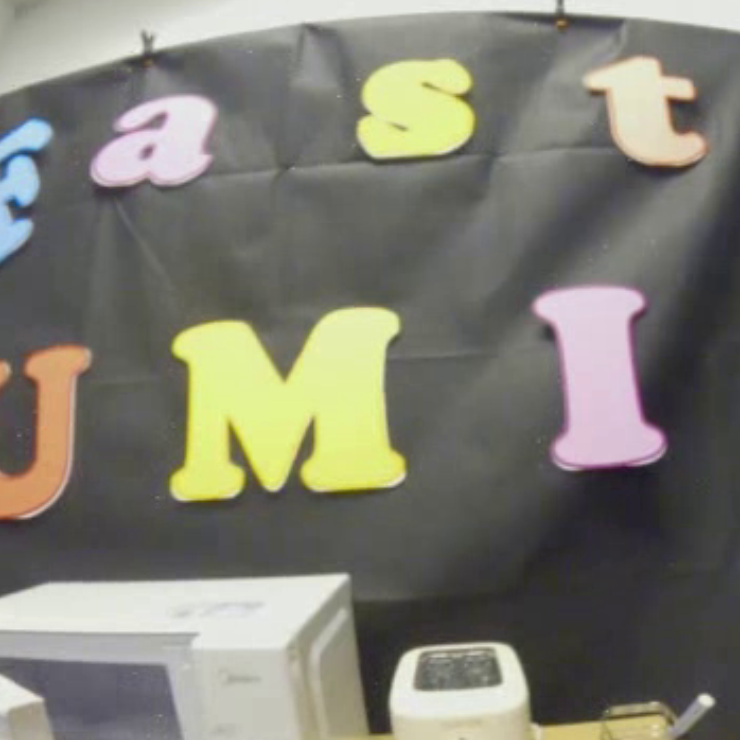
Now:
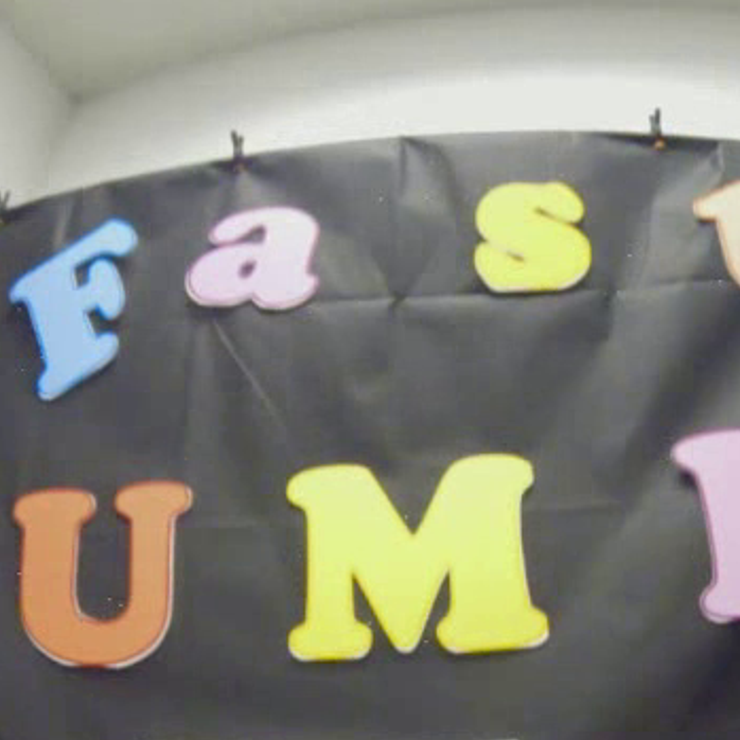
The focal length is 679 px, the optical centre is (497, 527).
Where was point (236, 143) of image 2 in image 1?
[146, 41]
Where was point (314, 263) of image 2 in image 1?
[209, 142]
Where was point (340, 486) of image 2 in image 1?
[220, 340]
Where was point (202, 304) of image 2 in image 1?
[105, 186]
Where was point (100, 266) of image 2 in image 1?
[18, 161]
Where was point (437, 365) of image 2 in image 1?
[315, 227]
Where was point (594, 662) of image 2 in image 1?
[447, 504]
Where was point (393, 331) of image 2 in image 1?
[276, 198]
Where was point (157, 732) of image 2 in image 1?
[53, 572]
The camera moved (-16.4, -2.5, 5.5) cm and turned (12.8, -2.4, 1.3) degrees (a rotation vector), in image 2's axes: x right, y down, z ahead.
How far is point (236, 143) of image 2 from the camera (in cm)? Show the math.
Same point in image 1: (146, 41)
Lens distortion: too large to triangulate
Estimated depth ≈ 106.2 cm
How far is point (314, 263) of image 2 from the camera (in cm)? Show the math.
Same point in image 1: (209, 142)
Lens distortion: too large to triangulate
Estimated depth ≈ 103.1 cm
